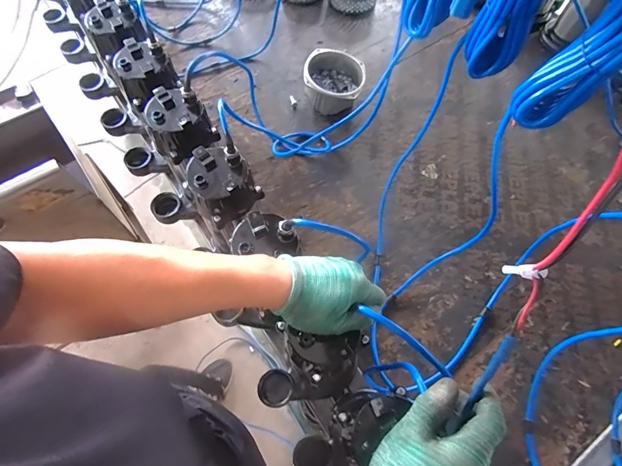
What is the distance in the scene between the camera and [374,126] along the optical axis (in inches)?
34.34

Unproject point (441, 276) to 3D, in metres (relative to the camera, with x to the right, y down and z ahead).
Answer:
(0.244, 0.082, 0.703)

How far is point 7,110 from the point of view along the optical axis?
1030 mm

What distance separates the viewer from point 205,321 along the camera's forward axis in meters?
1.518

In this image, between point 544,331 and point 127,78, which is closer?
point 127,78

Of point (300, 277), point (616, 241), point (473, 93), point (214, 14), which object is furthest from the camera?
point (214, 14)

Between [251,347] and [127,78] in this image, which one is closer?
[127,78]

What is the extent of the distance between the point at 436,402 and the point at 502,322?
16.18 inches

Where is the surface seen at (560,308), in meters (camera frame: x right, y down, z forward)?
(0.459, 0.139, 0.690)

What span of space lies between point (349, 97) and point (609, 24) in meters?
0.522

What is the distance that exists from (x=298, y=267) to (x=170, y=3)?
101.5 cm

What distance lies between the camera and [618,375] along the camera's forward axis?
0.634 metres

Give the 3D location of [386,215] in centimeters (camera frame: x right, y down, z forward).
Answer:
(15.3, -3.5, 76.3)

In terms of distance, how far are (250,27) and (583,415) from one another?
1.119 meters

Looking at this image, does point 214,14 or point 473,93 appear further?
point 214,14

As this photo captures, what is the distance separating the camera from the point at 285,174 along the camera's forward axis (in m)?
0.818

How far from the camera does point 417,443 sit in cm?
31.6

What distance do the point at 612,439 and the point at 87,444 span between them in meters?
0.732

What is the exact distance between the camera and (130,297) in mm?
342

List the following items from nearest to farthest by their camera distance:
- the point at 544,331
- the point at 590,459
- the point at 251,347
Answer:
the point at 590,459 < the point at 544,331 < the point at 251,347

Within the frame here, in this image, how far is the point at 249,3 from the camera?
1042 mm

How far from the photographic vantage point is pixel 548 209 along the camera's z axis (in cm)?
76.9

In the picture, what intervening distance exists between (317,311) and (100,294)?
0.660ft
